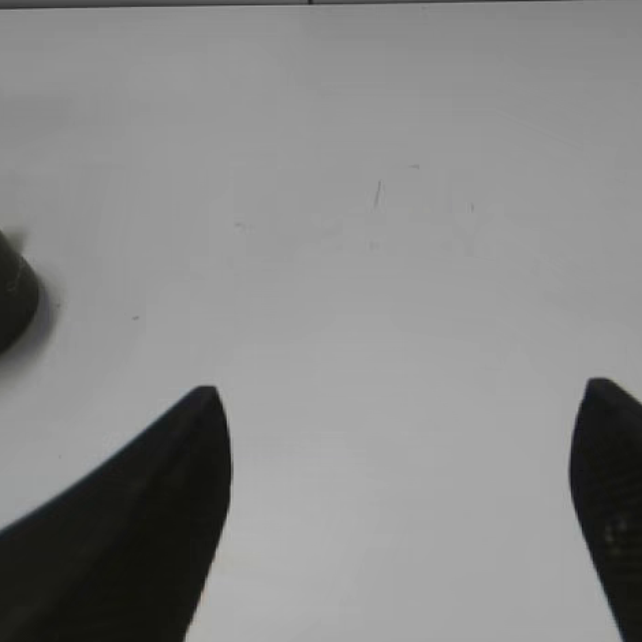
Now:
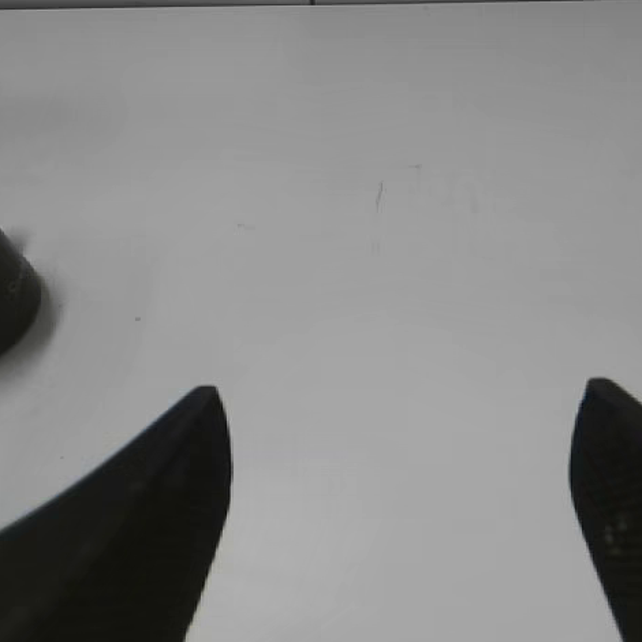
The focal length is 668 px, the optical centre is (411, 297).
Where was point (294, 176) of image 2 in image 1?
[293, 176]
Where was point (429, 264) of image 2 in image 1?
[428, 264]
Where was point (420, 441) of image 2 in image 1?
[419, 442]
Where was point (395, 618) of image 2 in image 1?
[394, 619]
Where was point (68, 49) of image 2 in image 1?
[66, 48]
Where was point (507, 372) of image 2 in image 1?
[506, 372]
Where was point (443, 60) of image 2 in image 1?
[442, 60]
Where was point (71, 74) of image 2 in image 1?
[69, 72]
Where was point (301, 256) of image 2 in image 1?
[300, 255]
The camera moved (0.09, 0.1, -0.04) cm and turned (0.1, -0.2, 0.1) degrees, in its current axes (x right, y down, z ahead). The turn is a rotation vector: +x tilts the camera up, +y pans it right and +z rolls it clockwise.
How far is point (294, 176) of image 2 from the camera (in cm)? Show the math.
In image 1: (293, 176)
Lens distortion: small
With the camera's turn undone = (293, 176) rotated by (-0.1, 0.2, -0.1) degrees = (295, 177)
Disparity in x = 295 − 294 = 1 px, too small to triangulate
Depth by eye ≈ 48.1 cm
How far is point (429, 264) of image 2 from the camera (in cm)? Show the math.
In image 1: (428, 264)
Lens distortion: small
With the camera's turn undone = (428, 264) rotated by (-0.1, 0.2, -0.1) degrees = (430, 265)
Disparity in x = 430 − 429 = 1 px, too small to triangulate
Depth by eye ≈ 42.8 cm
